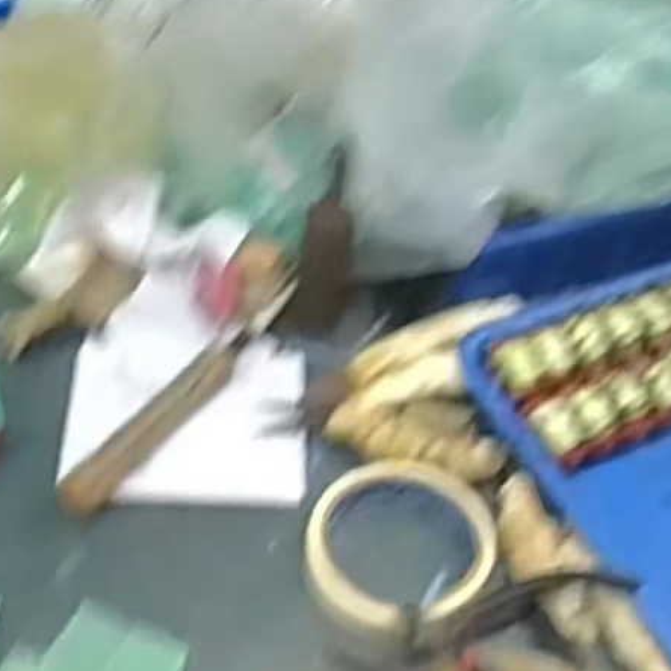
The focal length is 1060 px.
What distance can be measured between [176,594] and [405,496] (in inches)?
5.27

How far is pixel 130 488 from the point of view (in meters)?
0.561

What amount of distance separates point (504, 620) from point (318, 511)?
0.108 meters

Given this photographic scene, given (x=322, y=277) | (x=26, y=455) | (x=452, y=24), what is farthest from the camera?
(x=322, y=277)

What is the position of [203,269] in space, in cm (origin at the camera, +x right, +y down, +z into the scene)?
(-8.0, -4.0, 63.6)

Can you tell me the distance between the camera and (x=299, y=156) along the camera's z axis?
58.3 cm

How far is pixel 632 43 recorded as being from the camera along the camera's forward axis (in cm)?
63.8

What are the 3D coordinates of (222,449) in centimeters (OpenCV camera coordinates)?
(-6.2, 6.3, 59.0)

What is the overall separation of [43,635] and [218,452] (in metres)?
0.130

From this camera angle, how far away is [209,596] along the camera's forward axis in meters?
0.543

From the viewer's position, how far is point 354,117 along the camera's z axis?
0.548 metres

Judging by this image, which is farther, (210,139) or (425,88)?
(210,139)

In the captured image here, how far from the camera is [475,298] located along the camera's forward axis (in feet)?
2.221

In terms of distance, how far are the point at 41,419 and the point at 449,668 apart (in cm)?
25.6

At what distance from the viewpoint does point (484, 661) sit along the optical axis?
0.520 meters

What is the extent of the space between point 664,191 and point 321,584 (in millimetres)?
331

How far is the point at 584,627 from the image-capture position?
0.553m

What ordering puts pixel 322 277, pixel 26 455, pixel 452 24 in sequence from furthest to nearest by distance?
pixel 322 277 > pixel 26 455 > pixel 452 24

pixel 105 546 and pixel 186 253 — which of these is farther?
pixel 186 253

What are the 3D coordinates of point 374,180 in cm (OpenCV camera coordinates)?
(2.1, -8.3, 56.8)

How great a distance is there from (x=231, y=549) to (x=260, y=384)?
0.103m

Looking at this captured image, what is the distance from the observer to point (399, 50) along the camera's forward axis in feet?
1.715
